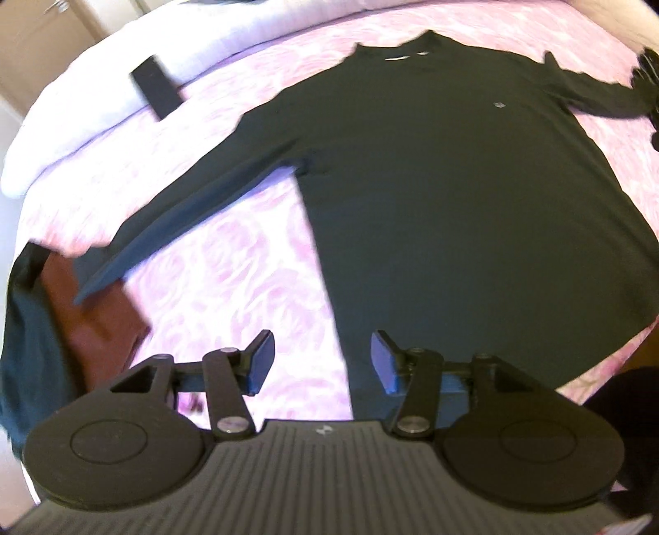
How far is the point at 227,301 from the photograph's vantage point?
345 millimetres

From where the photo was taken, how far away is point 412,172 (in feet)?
1.173

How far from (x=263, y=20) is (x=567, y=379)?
82.4cm

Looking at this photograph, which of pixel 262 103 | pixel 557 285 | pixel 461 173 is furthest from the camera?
pixel 262 103

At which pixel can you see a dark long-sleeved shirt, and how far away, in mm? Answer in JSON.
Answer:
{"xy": [453, 185], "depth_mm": 341}

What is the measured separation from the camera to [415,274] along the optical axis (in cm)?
31.2

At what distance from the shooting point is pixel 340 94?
433 millimetres

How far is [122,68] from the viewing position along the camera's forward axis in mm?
474

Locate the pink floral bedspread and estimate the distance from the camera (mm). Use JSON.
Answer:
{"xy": [231, 271], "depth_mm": 358}

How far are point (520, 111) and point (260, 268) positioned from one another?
1.515ft

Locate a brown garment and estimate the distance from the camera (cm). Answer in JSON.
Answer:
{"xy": [98, 321], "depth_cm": 36.3}

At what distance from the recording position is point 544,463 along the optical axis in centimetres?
3.9

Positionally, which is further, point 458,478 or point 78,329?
point 78,329

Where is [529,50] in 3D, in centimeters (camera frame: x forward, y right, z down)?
(43.7, 45.6, -47.9)

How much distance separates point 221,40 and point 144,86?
7.71 inches

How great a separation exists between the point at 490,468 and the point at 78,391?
0.495 meters

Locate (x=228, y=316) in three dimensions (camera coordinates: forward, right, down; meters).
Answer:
(0.338, -0.112, 0.060)

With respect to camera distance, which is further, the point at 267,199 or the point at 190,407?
the point at 267,199

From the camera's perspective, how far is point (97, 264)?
0.390 m

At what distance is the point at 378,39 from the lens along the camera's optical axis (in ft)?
1.632

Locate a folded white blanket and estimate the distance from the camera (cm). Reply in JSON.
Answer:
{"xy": [103, 82], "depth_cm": 47.5}
